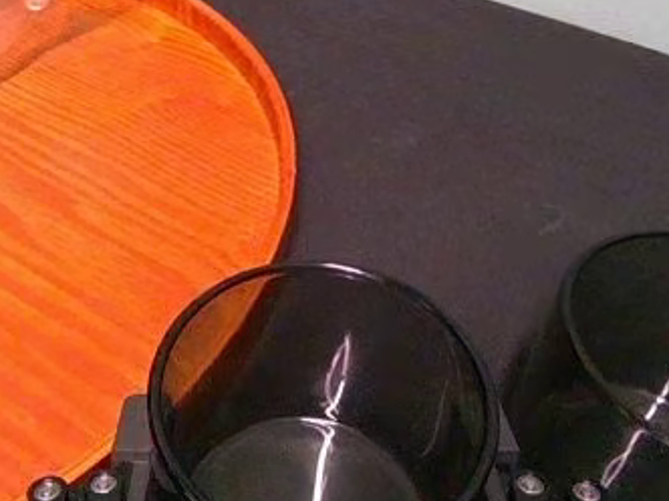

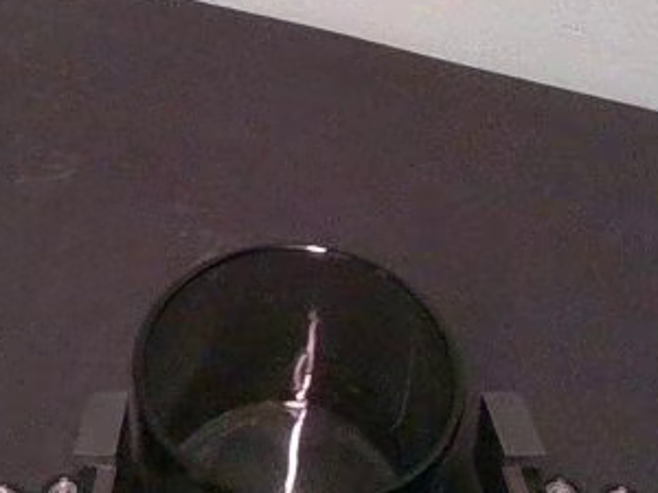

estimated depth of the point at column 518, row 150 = 33.7 centimeters
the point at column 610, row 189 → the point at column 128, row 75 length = 19.5 centimeters
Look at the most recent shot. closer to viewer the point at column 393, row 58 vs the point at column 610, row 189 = the point at column 610, row 189
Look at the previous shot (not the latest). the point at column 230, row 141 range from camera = 29.4 centimeters
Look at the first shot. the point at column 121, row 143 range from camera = 28.8 centimeters
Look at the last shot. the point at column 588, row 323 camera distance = 27.5 centimeters
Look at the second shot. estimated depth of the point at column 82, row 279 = 26.6 centimeters
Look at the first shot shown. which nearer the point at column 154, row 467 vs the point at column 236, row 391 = the point at column 154, row 467
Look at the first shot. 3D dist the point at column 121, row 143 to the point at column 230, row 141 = 4.0 centimeters
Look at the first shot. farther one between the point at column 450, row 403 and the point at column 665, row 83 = the point at column 665, row 83
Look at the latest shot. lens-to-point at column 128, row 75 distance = 35.1 centimeters
